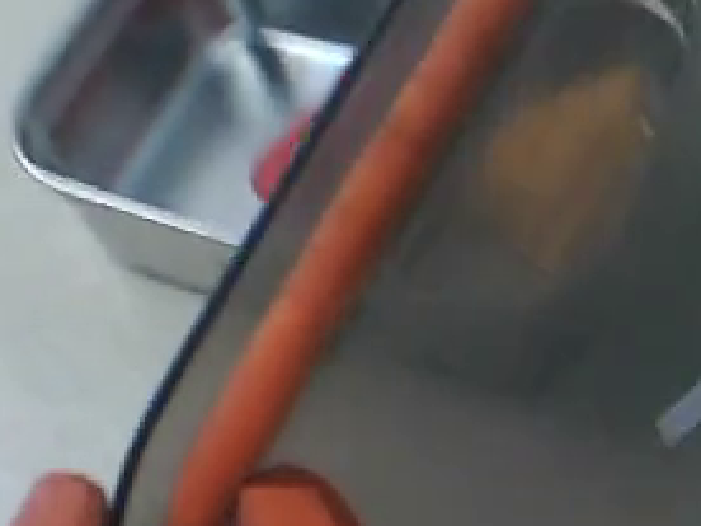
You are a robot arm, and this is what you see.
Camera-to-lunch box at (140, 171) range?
19.9 inches
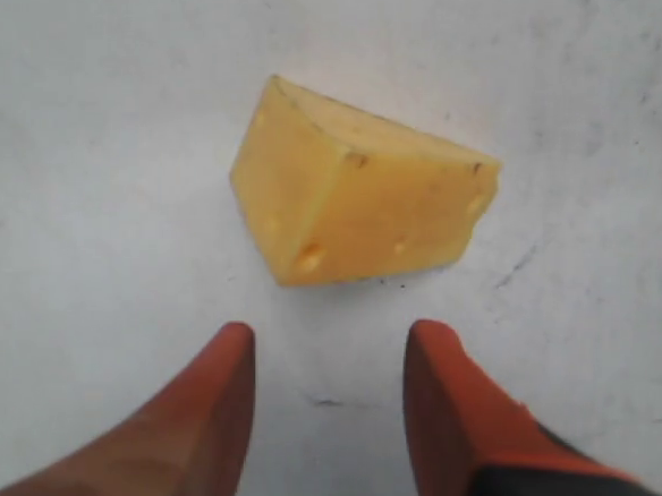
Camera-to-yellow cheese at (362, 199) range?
4.7 inches
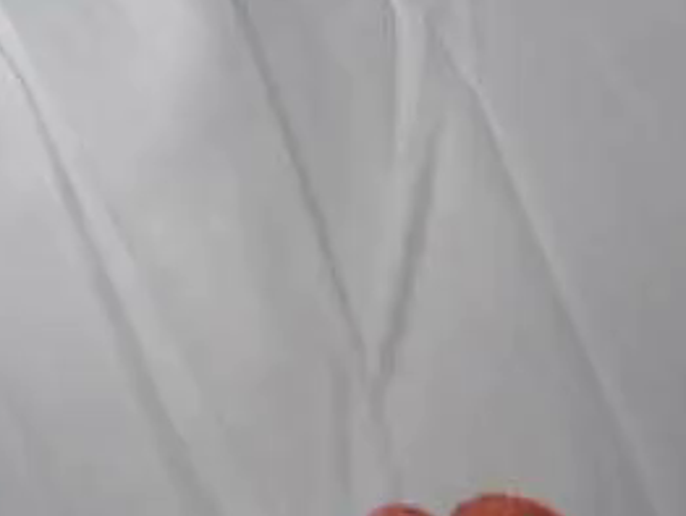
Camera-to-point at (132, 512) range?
34.3 inches
